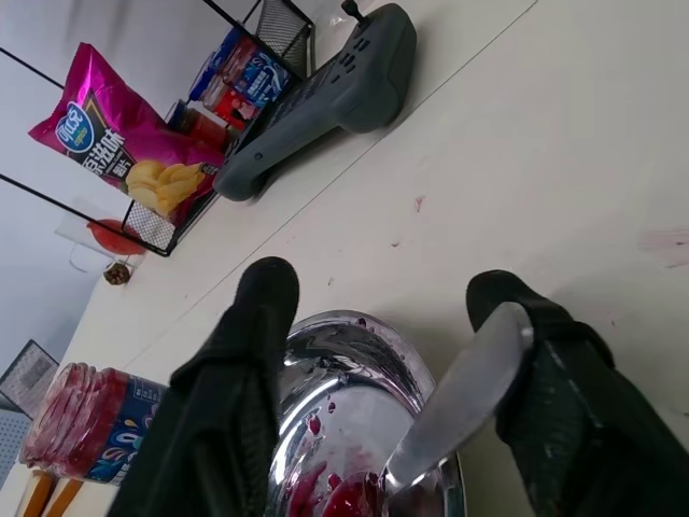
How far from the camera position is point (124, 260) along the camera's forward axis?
2.328 feet

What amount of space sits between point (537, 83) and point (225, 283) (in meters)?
0.275

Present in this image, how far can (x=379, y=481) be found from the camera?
146 mm

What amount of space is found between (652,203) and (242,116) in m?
0.446

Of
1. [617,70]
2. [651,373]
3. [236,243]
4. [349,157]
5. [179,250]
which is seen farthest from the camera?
[179,250]

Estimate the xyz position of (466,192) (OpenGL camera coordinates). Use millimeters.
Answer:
(59, 31, -193)

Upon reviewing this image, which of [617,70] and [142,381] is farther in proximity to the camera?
[142,381]

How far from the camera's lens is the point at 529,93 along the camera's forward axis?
0.195m

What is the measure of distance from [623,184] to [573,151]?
28 millimetres

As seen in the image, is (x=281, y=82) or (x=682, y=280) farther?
(x=281, y=82)

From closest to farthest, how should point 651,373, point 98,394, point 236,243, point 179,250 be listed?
1. point 651,373
2. point 98,394
3. point 236,243
4. point 179,250

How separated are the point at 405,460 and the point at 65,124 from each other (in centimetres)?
51.8

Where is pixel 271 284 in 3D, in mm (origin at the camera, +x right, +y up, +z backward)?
(-15, -6, -95)

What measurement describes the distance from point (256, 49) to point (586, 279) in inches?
15.36

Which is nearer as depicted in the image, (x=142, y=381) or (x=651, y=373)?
(x=651, y=373)

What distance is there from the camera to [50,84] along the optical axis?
65.2 centimetres

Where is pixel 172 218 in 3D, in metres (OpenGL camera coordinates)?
(-0.216, 0.054, -0.550)

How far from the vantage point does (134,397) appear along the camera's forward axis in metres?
0.237

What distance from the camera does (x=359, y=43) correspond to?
269mm

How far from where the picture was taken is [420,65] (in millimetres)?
286

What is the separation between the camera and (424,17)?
31.4 centimetres

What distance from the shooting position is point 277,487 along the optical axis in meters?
0.185

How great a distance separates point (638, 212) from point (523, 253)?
3.8 centimetres
